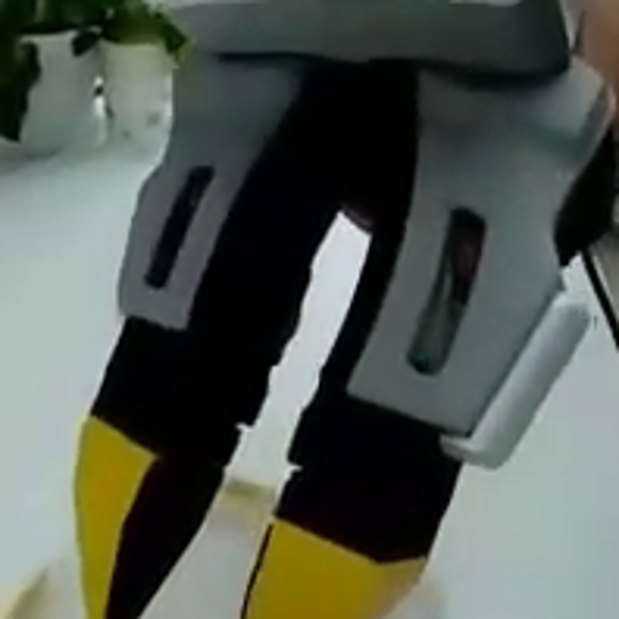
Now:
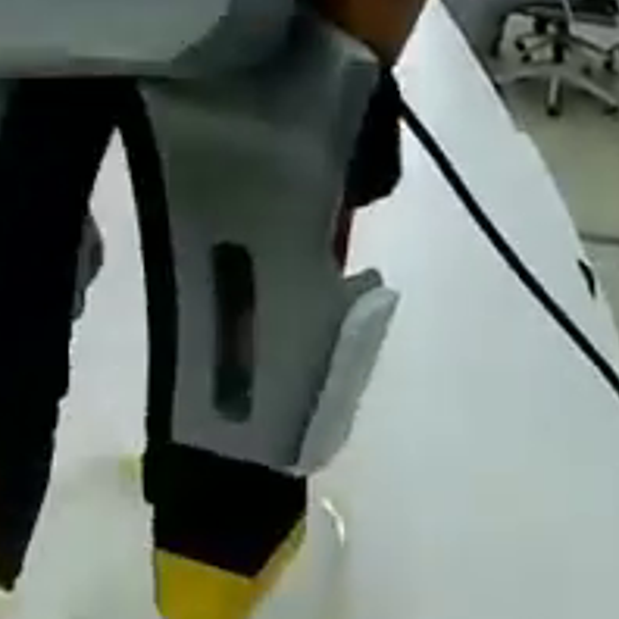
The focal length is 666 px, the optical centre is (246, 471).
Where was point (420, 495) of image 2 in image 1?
[479, 586]
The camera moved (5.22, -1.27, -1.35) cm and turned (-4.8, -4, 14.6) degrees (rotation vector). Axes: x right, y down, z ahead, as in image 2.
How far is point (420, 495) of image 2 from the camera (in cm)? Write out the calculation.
Match in image 1: (479, 586)
Lens distortion: too large to triangulate
Estimated depth ≈ 28.7 cm
